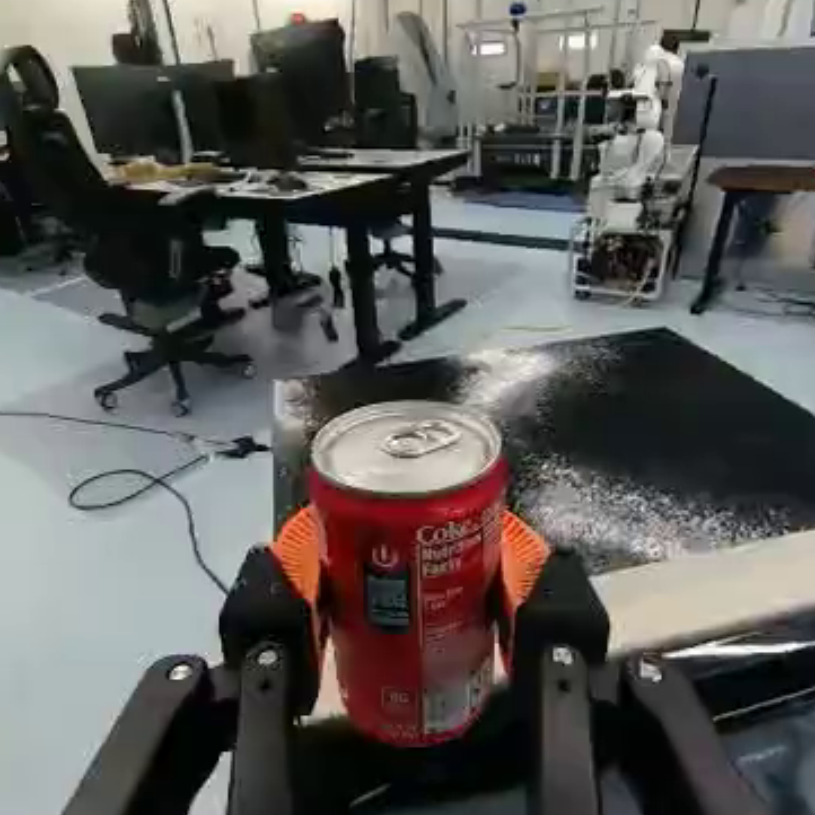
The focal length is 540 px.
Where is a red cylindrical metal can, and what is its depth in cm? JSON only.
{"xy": [407, 475], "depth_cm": 14.9}
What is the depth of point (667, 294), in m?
3.085
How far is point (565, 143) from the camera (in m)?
5.665
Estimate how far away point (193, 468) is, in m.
1.811
